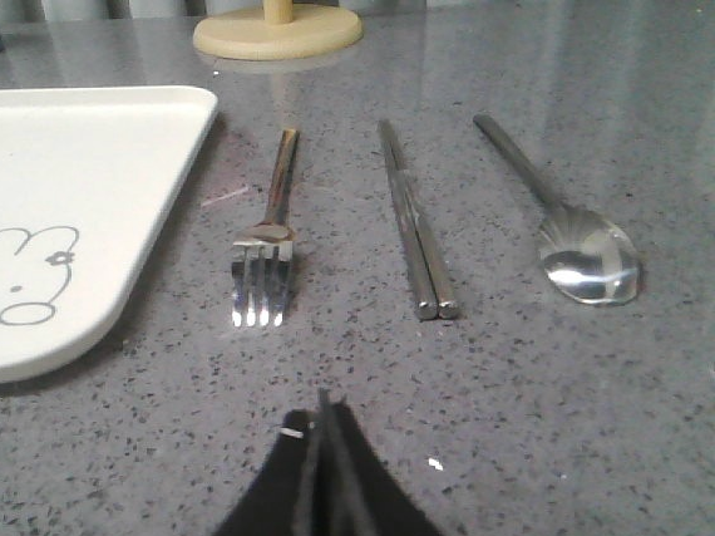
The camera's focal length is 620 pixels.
Taking rightward in the camera view as positive, is the sideways position of the spoon seen at 565,225 minus that of the gripper positive or negative?
positive
If the photo were rotated 180 degrees, which side of the fork seen at 267,245 would the spoon seen at 565,225 be on, left or right?
left
